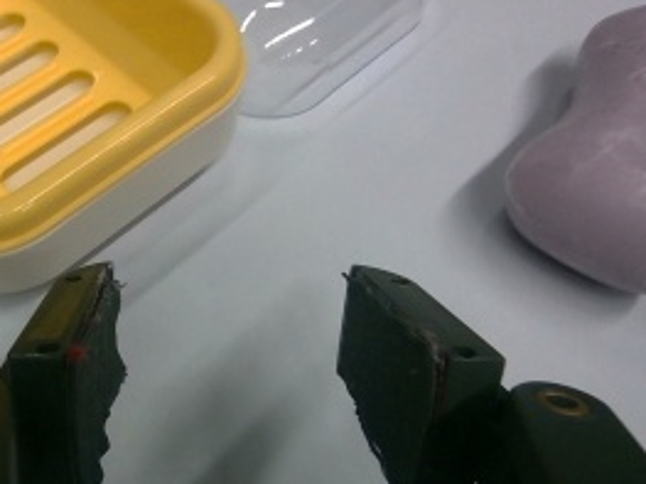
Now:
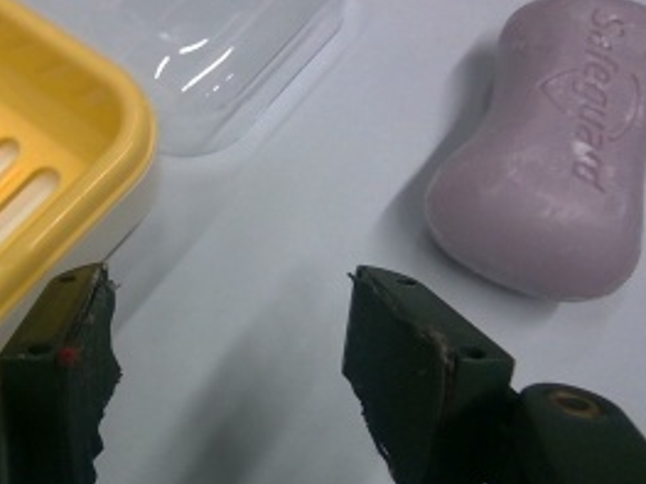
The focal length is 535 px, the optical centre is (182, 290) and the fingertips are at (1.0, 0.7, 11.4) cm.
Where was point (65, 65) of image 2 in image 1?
out of view
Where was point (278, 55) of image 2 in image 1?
[361, 33]
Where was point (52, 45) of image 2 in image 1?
out of view
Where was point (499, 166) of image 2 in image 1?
[594, 143]
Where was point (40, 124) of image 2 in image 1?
[118, 62]
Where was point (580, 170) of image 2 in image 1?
out of view
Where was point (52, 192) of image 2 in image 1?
[120, 122]
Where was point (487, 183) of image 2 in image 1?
[580, 157]
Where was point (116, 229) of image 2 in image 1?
[180, 169]
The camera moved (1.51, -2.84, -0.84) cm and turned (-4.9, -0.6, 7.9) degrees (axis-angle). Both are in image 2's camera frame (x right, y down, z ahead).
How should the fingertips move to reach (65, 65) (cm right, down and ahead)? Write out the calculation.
In image 1: out of view, so can't triangulate
Estimated depth ≈ 14.2 cm
Right of the camera = (x − centre x) × depth ÷ focal length = (65 − 182) × 14.2 ÷ 535 = -3.1 cm
Down from the camera = (y − centre y) × depth ÷ focal length = (65 − 290) × 14.2 ÷ 535 = -6.0 cm
From the fingertips = (right, down, depth) − fingertips = (-3.1, -6.0, 14.2) − (1.0, 0.7, 11.4) = (-4.1, -6.7, 2.8) cm
Between the fingers? no
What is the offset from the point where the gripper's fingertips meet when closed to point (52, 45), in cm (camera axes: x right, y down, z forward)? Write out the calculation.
In image 1: out of view, so can't triangulate
Estimated depth ≈ 14.1 cm
Right of the camera = (x − centre x) × depth ÷ focal length = (52 − 182) × 14.1 ÷ 535 = -3.4 cm
Down from the camera = (y − centre y) × depth ÷ focal length = (45 − 290) × 14.1 ÷ 535 = -6.5 cm
From the fingertips = (right, down, depth) − fingertips = (-3.4, -6.5, 14.1) − (1.0, 0.7, 11.4) = (-4.4, -7.2, 2.7) cm
Between the fingers? no
